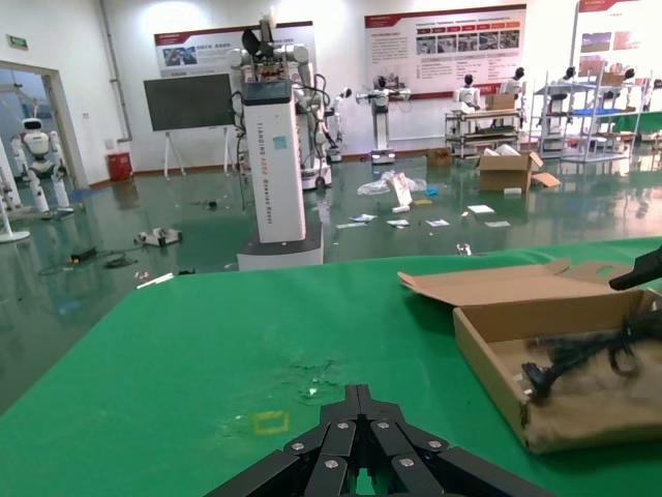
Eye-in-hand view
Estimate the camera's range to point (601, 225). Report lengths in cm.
Approximately 318.0 cm.

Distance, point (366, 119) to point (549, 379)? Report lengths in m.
Approximately 6.327 m.

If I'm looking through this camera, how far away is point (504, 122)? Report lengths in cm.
Approximately 565.0 cm.

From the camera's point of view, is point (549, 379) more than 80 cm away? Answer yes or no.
No.

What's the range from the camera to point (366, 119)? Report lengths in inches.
Approximately 250.4 in.

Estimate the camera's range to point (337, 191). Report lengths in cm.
Approximately 473.0 cm.

